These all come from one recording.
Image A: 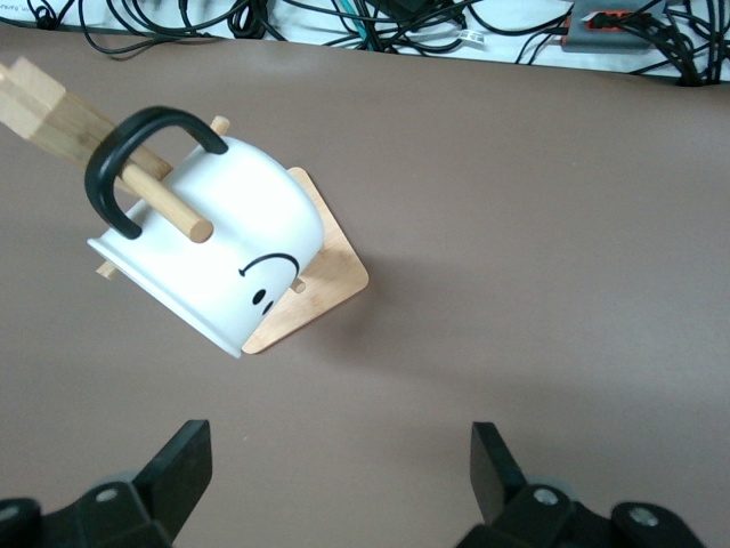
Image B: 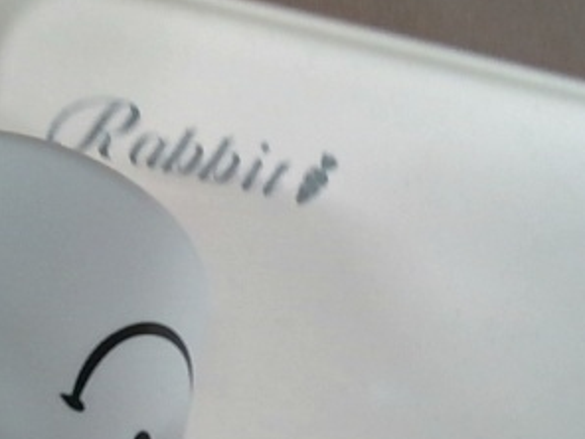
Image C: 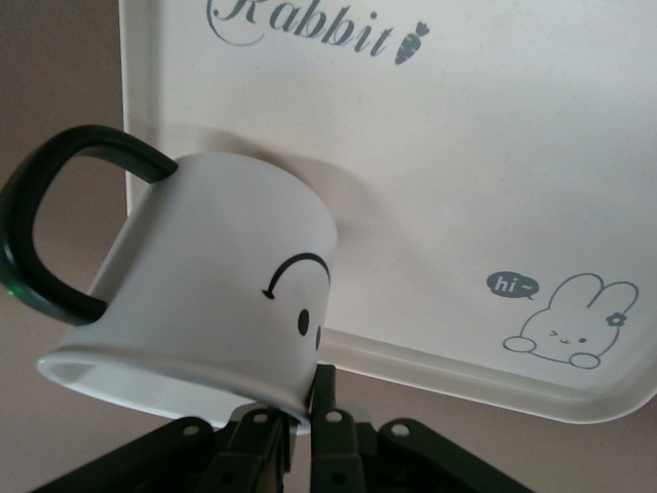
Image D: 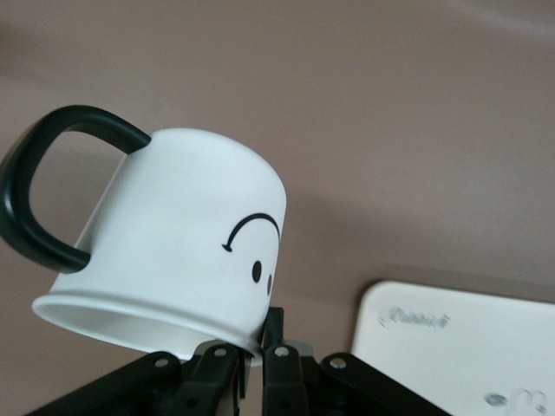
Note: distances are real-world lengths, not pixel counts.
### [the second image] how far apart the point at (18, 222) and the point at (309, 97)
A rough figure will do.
approx. 11 cm

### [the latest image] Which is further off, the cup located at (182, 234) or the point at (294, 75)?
the point at (294, 75)

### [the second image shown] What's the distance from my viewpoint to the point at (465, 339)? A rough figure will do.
approx. 25 cm

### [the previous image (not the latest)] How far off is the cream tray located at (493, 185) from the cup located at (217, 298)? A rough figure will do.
approx. 13 cm

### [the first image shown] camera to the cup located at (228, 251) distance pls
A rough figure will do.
approx. 21 cm

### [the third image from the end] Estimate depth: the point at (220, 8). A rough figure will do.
approx. 22 cm

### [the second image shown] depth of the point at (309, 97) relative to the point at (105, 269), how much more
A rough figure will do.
approx. 9 cm

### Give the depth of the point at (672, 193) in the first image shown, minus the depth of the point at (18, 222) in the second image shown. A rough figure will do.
34 cm

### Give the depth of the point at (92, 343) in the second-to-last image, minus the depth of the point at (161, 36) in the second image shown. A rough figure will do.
-11 cm

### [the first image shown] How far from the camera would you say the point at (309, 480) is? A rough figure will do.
approx. 47 cm

